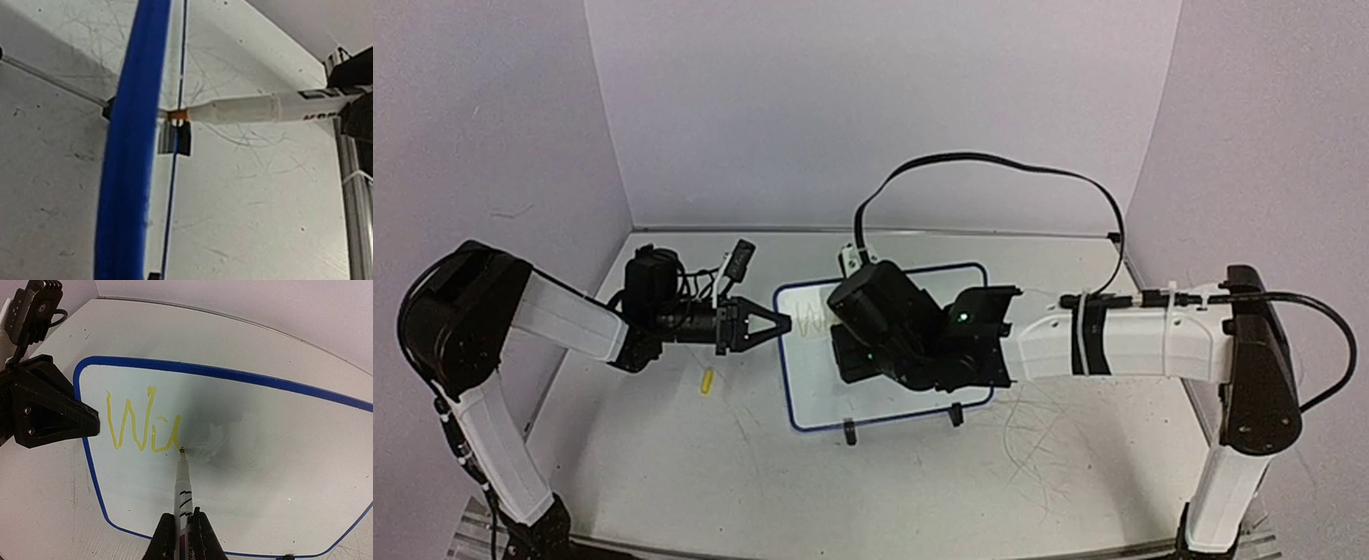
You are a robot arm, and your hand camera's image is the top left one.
**what is distance of the spot at pixel <354, 204> to the camera
Reply in plain English.**
Seen from the camera, the spot at pixel <354, 204> lies at a depth of 527 mm.

**what is distance of the spot at pixel <106, 28> to the camera
Reply in plain English.**
Seen from the camera, the spot at pixel <106, 28> lies at a depth of 442 mm.

**what is distance of the marker at <268, 107> to the camera
Reply in plain English.**
Seen from the camera, the marker at <268, 107> lies at a depth of 158 mm.

**what is distance of the whiteboard at <140, 96> to the camera
Reply in plain English.**
Seen from the camera, the whiteboard at <140, 96> lies at a depth of 63 mm.

